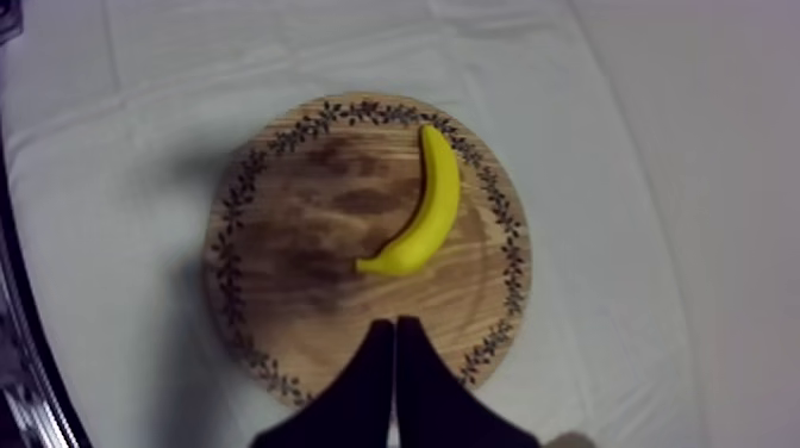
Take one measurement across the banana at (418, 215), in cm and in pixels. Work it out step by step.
Real size ≈ 12.8 cm
Opposite edges: (389, 276), (451, 147)
Size in pixels = √((451 - 389)² + (276 - 147)²) = 143 px
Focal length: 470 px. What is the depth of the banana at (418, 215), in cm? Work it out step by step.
Depth = focal length · real size / size in pixels = 470 · 12.8 / 143 = 42.1 cm
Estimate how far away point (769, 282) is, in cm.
44.5
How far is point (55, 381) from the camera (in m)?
0.302
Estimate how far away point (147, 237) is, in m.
0.348
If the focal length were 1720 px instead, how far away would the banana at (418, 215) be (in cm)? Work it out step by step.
Depth = focal length · real size / size in pixels = 1720 · 12.8 / 143 = 154.0 cm
